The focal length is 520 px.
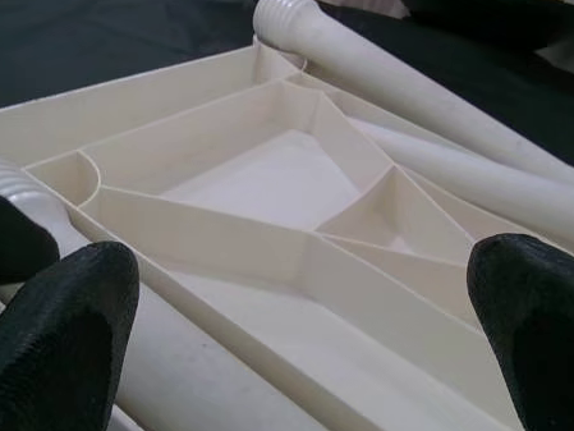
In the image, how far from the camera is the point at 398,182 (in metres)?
0.283

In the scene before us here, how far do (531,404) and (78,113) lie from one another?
0.777ft

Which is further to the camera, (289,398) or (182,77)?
(182,77)

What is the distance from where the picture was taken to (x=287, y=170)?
0.315m

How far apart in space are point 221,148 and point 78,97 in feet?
0.301

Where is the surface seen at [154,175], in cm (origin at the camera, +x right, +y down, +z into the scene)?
(-7.0, -2.1, 26.9)

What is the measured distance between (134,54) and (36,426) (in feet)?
1.360

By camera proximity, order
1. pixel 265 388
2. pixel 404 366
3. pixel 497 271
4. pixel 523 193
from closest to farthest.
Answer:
pixel 497 271
pixel 265 388
pixel 404 366
pixel 523 193

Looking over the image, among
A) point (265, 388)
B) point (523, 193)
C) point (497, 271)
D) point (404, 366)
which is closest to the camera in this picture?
point (497, 271)

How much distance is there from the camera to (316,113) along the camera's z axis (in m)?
0.363

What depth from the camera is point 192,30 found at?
512 millimetres

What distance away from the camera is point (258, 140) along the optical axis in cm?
34.1

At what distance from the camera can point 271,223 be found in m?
0.220

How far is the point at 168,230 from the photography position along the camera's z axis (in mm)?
208

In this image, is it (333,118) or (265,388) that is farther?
(333,118)

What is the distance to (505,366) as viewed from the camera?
0.294ft

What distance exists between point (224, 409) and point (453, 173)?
8.84 inches

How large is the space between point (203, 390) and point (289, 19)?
1.043 ft

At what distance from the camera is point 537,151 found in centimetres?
34.8

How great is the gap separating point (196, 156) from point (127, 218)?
10.2 centimetres

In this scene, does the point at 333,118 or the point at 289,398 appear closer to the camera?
the point at 289,398

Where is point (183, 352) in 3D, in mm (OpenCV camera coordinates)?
(-28, 38, 143)

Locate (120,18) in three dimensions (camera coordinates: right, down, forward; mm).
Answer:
(-160, -191, 490)
